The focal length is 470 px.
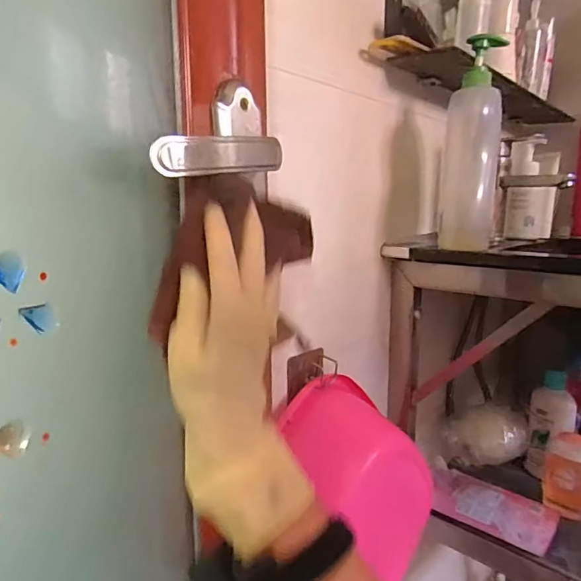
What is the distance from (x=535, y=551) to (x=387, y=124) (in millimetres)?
600

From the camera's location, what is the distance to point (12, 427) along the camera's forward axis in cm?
25.2

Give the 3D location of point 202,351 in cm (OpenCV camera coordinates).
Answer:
(-5.5, 3.8, 29.3)

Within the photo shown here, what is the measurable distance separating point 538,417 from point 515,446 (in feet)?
0.21

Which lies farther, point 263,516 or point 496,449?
point 496,449

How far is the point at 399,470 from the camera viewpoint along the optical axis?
518 millimetres

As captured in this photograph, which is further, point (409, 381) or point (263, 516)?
point (409, 381)

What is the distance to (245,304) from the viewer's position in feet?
1.01

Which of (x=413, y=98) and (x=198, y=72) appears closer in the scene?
(x=198, y=72)

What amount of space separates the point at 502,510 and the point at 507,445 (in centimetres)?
15.0

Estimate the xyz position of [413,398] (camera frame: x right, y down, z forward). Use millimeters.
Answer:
(189, 165, 722)

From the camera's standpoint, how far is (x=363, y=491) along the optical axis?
0.49m

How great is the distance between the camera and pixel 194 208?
31.5 cm

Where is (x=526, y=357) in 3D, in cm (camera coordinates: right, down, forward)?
(45.0, 12.8, 90.1)

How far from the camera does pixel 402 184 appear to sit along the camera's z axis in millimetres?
722

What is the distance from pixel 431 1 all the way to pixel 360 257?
0.45 meters

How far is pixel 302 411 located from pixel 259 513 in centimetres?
26.3

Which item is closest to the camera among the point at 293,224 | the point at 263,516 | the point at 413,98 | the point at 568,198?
the point at 263,516

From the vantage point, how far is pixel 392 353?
2.376 feet

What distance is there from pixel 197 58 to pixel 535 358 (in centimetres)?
81.4

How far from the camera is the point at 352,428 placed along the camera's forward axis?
514 mm

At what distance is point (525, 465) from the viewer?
80.7cm

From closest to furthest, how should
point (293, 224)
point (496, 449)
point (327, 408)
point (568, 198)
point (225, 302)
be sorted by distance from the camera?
1. point (225, 302)
2. point (293, 224)
3. point (327, 408)
4. point (496, 449)
5. point (568, 198)
